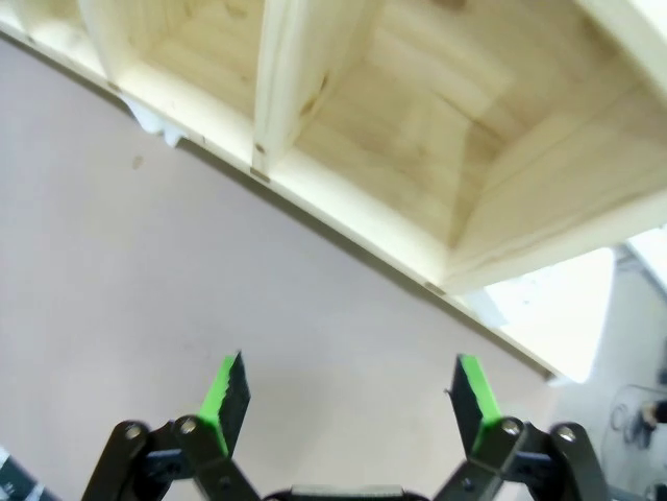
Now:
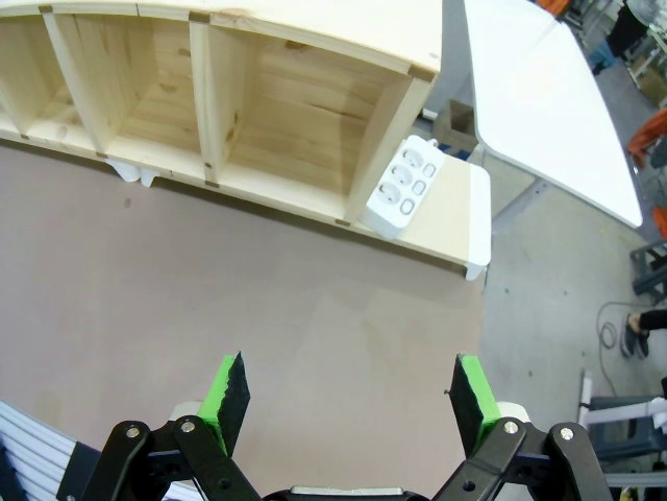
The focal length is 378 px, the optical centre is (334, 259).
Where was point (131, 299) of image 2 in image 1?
[107, 305]
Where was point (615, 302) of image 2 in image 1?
[637, 385]
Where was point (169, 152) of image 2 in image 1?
[207, 106]
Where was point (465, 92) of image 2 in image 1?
hidden
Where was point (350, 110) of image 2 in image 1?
[489, 120]
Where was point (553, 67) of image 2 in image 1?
out of view
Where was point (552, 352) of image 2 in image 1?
[563, 419]
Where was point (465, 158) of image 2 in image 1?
hidden
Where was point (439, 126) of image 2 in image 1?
hidden
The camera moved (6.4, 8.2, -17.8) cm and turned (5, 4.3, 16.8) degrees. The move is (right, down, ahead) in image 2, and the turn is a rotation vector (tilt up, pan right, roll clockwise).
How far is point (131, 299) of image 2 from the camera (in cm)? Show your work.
Match in image 1: (107, 305)
Lens distortion: too large to triangulate
Estimated depth ≈ 47.5 cm
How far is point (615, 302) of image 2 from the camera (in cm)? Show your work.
Match in image 1: (637, 385)
Lens distortion: too large to triangulate
Estimated depth ≈ 187.4 cm
